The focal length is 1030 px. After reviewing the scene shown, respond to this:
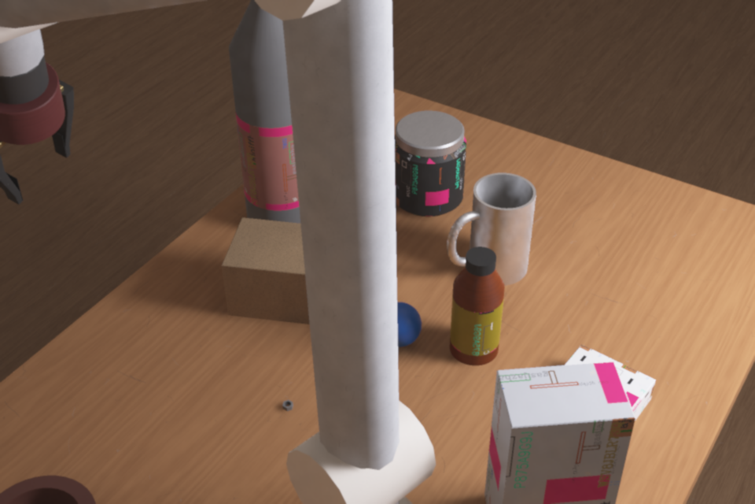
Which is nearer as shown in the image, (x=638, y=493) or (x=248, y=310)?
(x=638, y=493)

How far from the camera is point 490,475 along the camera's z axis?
91.3cm

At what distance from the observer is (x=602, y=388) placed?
83.0 centimetres

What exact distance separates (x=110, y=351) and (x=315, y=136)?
581mm

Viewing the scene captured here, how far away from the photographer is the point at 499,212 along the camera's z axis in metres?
1.11

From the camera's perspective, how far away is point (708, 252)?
1.22 m

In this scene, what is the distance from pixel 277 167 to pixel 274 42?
0.15 meters

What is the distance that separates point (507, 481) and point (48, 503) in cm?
42.3

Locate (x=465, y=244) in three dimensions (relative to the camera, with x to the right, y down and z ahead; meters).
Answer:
(0.104, -0.009, 1.230)

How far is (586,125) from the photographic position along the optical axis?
2721mm

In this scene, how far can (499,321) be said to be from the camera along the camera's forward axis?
41.56 inches

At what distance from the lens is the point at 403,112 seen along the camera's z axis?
57.23 inches

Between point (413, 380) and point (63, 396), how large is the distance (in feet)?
1.17

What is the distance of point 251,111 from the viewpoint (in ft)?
3.72

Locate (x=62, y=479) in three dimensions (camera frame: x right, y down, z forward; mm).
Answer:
(-286, 206, 940)

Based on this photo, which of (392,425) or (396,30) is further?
(396,30)

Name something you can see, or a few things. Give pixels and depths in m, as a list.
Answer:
- box (266, 272): 1.086 m
- bottle (476, 309): 1.026 m

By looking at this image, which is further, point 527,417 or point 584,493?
point 584,493
